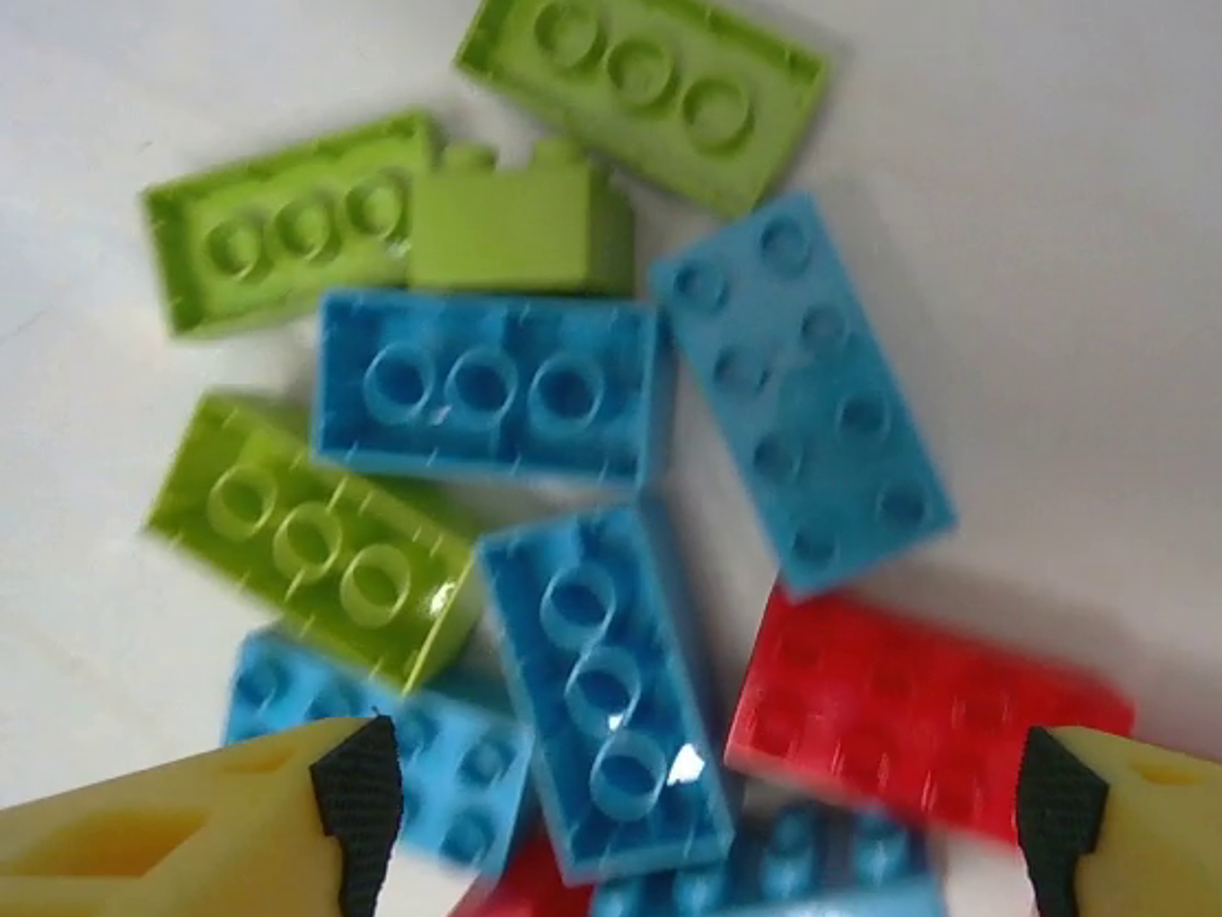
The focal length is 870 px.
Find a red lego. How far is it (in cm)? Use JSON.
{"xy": [869, 705], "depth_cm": 14.9}
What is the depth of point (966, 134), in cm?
15.8
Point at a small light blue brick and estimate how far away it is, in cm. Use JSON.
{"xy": [466, 751], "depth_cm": 16.0}
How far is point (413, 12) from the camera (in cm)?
17.5
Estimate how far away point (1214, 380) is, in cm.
15.3
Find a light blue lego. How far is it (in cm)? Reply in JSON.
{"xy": [606, 678], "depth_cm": 15.7}
